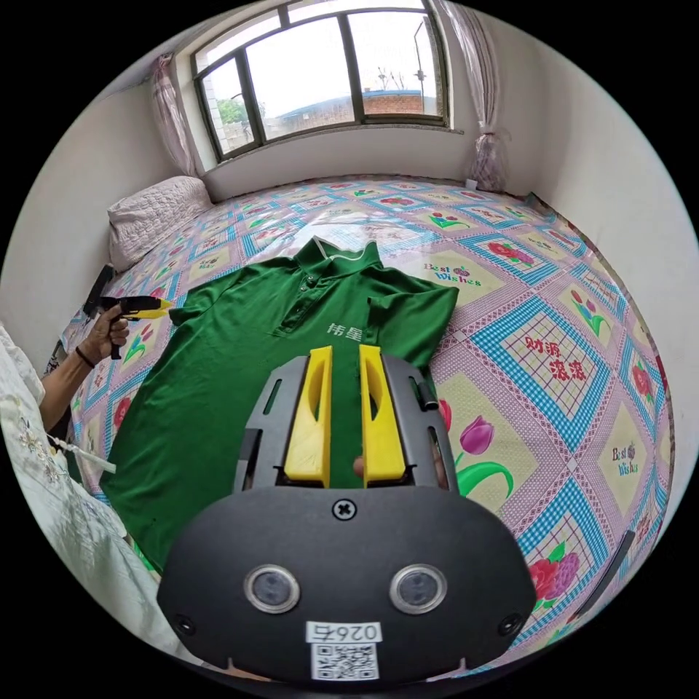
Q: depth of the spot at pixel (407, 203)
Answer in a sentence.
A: I'd estimate 719 mm.
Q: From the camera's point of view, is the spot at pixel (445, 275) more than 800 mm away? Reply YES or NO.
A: NO.
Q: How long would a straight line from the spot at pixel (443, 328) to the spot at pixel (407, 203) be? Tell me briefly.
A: Roughly 746 mm.
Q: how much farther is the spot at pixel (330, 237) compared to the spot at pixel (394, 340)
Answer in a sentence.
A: The gap is 251 mm.
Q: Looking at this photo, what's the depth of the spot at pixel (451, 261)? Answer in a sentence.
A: I'd estimate 434 mm.
